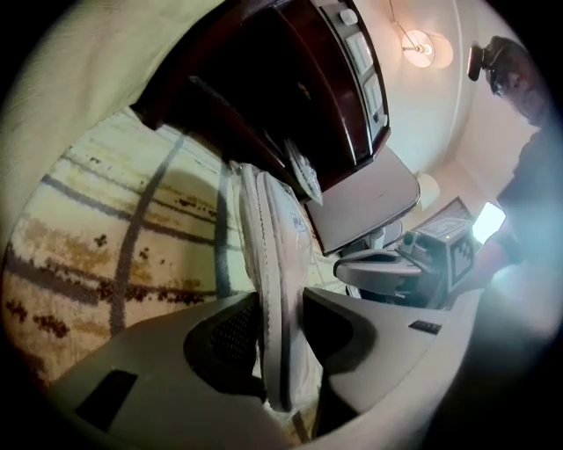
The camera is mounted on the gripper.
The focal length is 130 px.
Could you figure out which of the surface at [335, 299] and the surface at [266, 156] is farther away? My answer is the surface at [266, 156].
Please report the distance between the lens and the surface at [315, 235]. About 0.755m from the camera.
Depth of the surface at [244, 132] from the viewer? I'd estimate 0.240m.
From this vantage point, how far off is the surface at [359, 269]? 0.136m or so.
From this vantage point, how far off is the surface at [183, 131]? Roughly 0.239m.
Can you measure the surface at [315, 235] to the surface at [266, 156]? They're about 0.565m apart.
